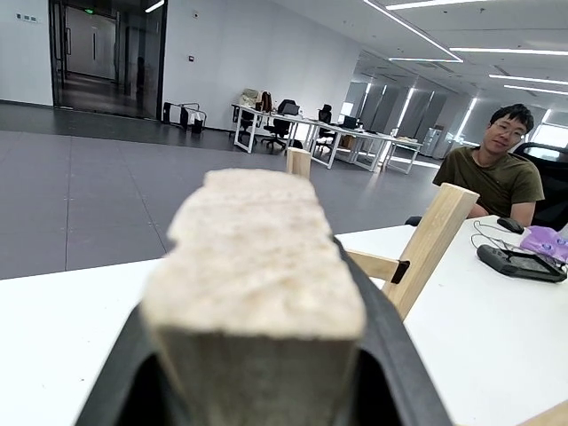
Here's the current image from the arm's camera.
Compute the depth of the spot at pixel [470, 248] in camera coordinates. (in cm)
81.0 centimetres, roughly.
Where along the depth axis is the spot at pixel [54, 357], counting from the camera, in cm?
26.2 centimetres from the camera.
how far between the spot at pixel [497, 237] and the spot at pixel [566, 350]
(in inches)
It's about 24.7 inches.
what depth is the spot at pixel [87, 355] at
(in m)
Close to 0.272 metres.
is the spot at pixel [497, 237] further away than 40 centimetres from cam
yes
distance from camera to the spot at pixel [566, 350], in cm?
44.4 centimetres, roughly.
